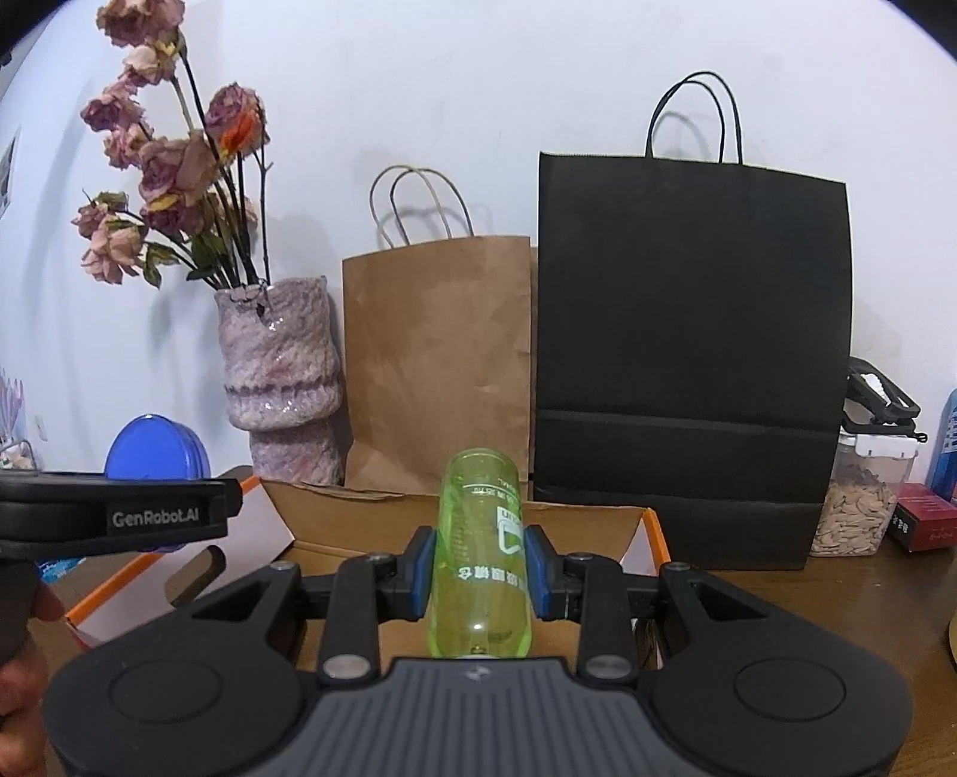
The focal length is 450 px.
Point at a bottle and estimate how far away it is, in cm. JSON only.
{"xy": [479, 611], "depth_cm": 10.3}
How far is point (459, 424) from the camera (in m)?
0.395
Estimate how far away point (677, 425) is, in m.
0.309
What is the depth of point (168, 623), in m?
0.056
